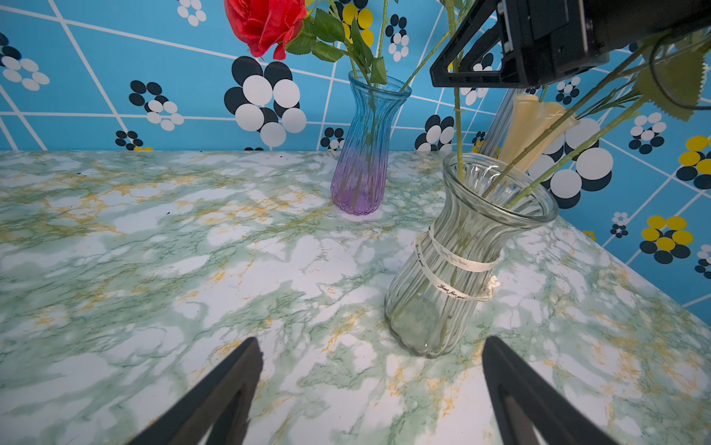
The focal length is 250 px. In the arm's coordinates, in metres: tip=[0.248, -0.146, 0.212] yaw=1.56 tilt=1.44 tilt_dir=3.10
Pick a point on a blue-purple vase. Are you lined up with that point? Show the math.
Blue-purple vase: at (363, 154)
Going straight down, the gripper lands: below the image
Error right in the image ~ 0.010 m
Error up in the image ~ 0.352 m
Image right, in the arm's axes = (cos(yaw), sin(yaw)) = (cos(1.56), sin(1.56)) = (0.011, 1.000)
Image up, in the arm's axes = (-sin(yaw), cos(yaw)) = (-1.000, 0.011)
Move = error right * image right + error up * image up = 0.010 * (0.011, 1.000) + 0.352 * (-1.000, 0.011) = (-0.352, 0.014) m
Goal = tip + move = (0.248, -0.146) + (-0.352, 0.014) = (-0.104, -0.132) m
Distance to move = sqrt((-0.352)**2 + 0.014**2) = 0.352 m
Lined up (within 0.02 m)? 0.352 >= 0.02, so no
